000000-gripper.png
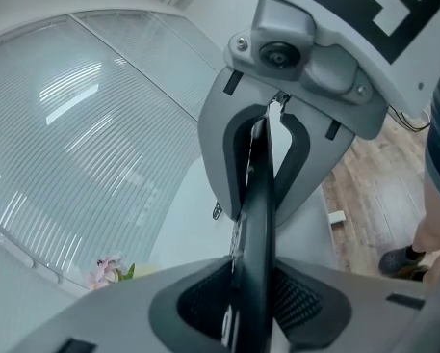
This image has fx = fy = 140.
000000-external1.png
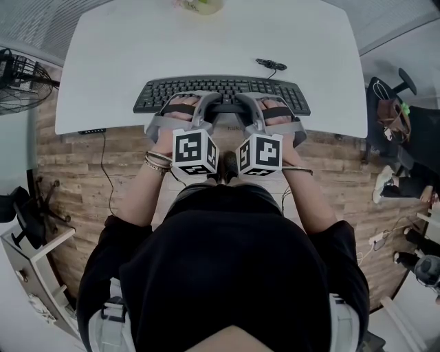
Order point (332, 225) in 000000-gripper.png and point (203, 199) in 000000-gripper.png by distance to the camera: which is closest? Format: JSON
{"value": "point (203, 199) in 000000-gripper.png"}

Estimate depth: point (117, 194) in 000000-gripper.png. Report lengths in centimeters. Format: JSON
{"value_cm": 52}

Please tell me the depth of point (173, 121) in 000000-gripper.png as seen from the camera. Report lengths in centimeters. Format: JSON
{"value_cm": 82}

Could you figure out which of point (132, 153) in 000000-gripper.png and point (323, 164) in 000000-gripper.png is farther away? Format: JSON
{"value": "point (132, 153) in 000000-gripper.png"}

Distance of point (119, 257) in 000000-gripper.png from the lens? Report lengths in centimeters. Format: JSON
{"value_cm": 28}

